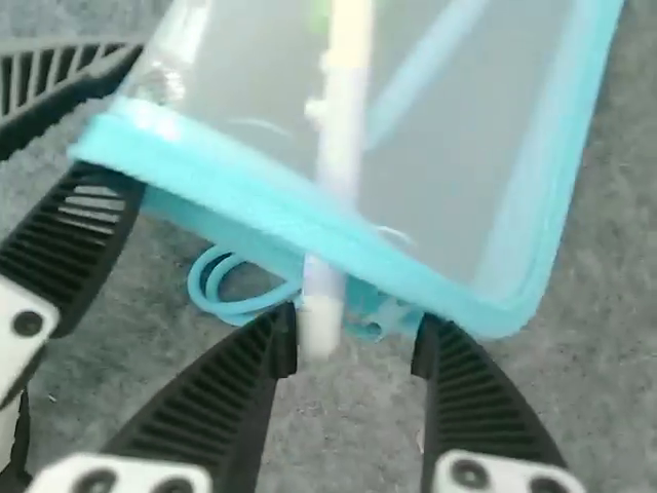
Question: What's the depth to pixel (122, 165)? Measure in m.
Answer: ~0.102 metres

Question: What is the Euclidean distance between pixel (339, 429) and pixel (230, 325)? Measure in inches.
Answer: ~3.2 inches

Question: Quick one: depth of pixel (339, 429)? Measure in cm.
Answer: ~24.7 centimetres

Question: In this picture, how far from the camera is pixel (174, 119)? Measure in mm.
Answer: ~108 millimetres

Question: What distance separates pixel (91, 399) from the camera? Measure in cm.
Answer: ~24.0 centimetres

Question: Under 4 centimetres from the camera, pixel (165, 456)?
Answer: nope

